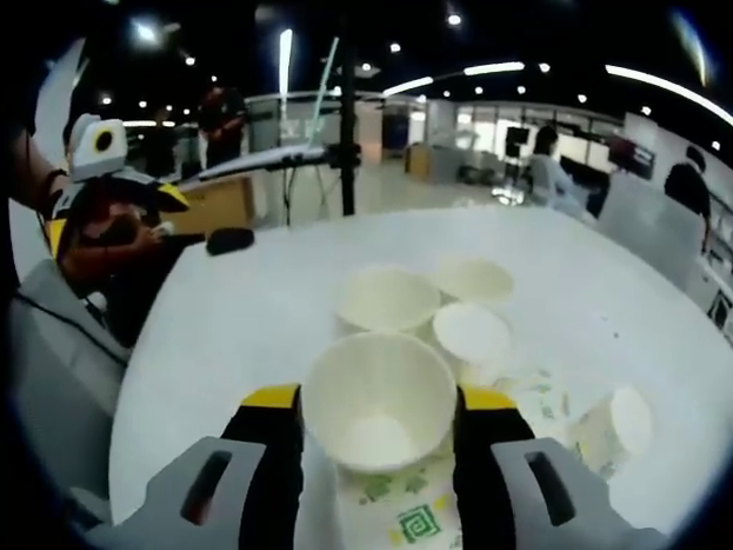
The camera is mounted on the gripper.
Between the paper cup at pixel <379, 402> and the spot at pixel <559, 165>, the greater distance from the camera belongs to the spot at pixel <559, 165>.
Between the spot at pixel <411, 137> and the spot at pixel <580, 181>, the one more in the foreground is the spot at pixel <580, 181>.
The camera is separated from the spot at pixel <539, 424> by 9 centimetres.
